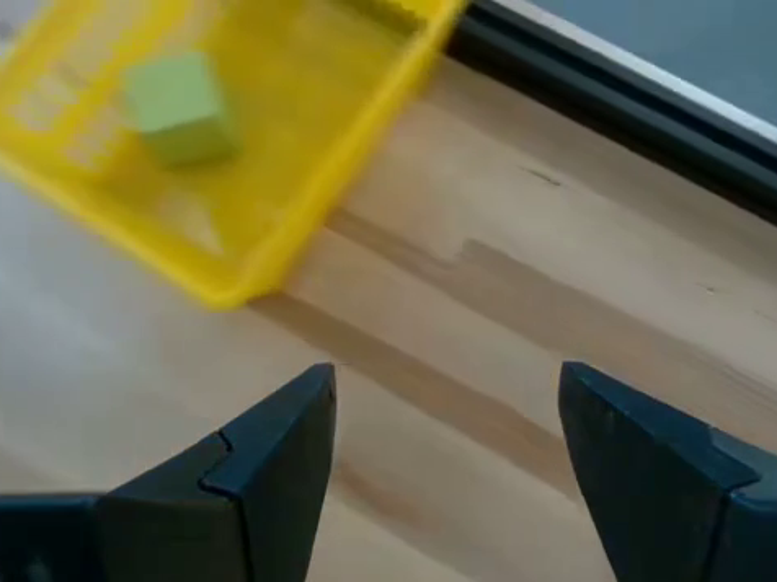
The light green block at [173, 92] has a width of 0.035 metres.
In this image, the depth of the yellow bin at [322, 62] is roughly 0.234 metres.
Seen from the camera, the light green block at [173, 92] lies at a depth of 0.202 metres.
